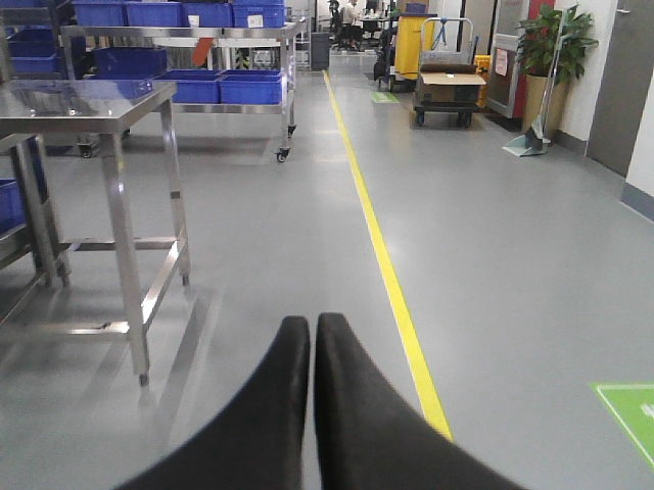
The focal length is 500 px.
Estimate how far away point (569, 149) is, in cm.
389.1
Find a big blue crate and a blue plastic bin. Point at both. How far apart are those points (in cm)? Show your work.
Big blue crate: pixel (243, 19), depth ≈ 337.5 cm
Blue plastic bin: pixel (239, 89), depth ≈ 348.5 cm
Offset across the image ≈ 43.2 cm
Depth offset = 348.5 - 337.5 = 11.0 cm
Distance = √(offset across the image² + depth offset²) = √(43.2² + 11.0²) = 44.6 cm
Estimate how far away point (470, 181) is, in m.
3.206
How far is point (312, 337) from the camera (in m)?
1.474
